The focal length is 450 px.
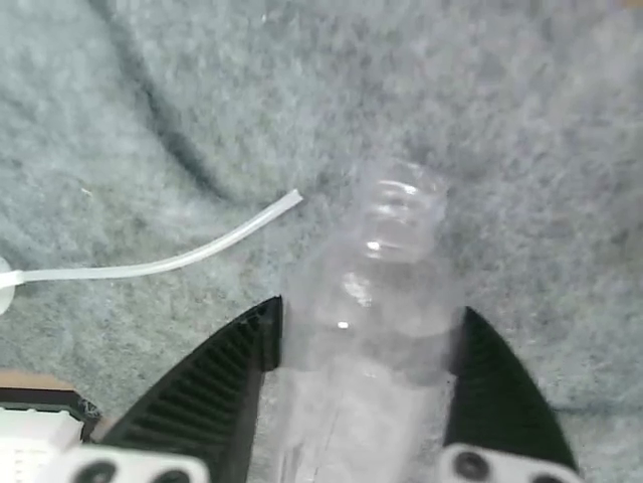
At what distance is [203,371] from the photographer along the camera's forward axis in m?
0.100

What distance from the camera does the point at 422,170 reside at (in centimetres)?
11.5

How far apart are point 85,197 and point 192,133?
40mm

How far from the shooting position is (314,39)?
10.3 cm

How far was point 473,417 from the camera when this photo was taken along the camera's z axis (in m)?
0.088

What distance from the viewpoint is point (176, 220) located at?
0.130 m

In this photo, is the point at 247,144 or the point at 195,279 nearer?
the point at 247,144

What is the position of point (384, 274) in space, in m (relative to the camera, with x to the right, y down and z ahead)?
(0.014, 0.009, 0.120)

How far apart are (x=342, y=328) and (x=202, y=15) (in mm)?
86

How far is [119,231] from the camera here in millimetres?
134

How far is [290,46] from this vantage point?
0.104m

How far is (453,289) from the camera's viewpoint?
0.126 m

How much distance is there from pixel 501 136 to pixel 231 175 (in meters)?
0.069

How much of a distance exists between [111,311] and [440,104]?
12.3 cm

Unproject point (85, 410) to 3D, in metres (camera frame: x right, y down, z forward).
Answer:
(-0.099, 0.068, 0.183)

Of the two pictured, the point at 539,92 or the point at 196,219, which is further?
the point at 196,219

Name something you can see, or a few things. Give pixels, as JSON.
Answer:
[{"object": "clear uncapped plastic bottle", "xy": [386, 243]}]

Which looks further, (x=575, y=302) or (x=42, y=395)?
(x=42, y=395)
